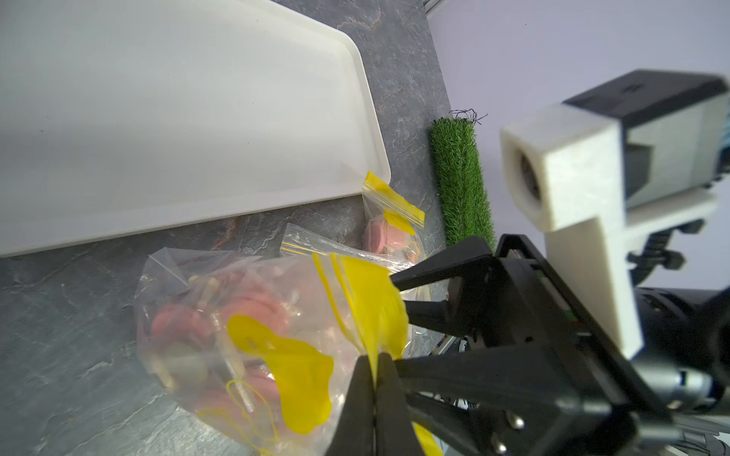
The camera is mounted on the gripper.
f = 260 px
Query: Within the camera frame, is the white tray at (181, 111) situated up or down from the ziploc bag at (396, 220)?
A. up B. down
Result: A
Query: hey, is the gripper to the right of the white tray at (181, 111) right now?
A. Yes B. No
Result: A
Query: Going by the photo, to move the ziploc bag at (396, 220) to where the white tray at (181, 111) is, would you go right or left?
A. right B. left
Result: B
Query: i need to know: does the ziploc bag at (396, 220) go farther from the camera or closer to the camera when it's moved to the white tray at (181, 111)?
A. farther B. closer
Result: B
